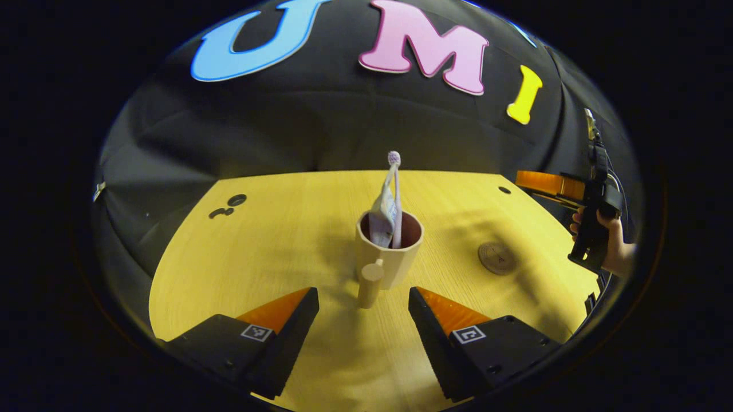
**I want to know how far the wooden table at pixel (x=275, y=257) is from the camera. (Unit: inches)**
About 10.2in.

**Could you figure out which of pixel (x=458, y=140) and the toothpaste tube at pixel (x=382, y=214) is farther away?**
Pixel (x=458, y=140).

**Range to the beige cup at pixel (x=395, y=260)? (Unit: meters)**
About 0.182m.

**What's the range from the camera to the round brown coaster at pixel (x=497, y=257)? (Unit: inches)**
About 10.8in.

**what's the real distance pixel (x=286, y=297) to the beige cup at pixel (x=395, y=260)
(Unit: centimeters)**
About 11.4cm.

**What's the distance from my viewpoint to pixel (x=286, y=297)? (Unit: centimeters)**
About 11.3cm.

